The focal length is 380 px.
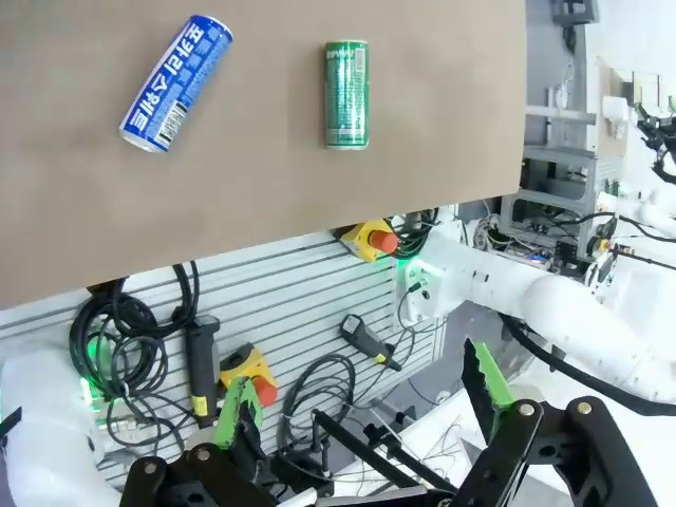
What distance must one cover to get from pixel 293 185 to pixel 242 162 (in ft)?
0.231

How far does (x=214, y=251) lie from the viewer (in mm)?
406

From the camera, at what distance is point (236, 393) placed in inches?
4.92

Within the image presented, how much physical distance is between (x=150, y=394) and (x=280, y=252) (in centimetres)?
31.4

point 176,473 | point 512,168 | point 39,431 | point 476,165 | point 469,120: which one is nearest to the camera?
point 176,473

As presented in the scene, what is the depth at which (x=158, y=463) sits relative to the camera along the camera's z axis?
0.292 ft

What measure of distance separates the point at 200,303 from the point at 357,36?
445mm

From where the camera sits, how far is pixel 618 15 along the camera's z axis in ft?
7.324

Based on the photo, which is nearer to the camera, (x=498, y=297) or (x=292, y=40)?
(x=292, y=40)

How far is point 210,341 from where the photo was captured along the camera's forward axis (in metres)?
0.557

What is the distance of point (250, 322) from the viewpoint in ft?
2.083

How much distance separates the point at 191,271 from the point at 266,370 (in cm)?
21.2

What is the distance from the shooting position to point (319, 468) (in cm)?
79.5

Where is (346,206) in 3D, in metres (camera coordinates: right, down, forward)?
(0.011, -0.071, 0.496)

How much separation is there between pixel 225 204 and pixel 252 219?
1.52 inches

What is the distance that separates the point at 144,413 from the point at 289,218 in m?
0.396

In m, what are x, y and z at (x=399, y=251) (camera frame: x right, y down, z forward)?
(0.121, -0.018, 0.749)

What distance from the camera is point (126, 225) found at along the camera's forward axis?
33.5 centimetres

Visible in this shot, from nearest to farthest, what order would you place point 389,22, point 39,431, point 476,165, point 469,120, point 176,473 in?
point 176,473 → point 39,431 → point 389,22 → point 469,120 → point 476,165

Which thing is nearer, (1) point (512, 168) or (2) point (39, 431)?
(2) point (39, 431)

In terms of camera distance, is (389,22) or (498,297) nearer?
(389,22)

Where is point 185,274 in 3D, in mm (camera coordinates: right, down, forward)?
(-223, 19, 527)

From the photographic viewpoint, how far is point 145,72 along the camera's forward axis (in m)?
0.294
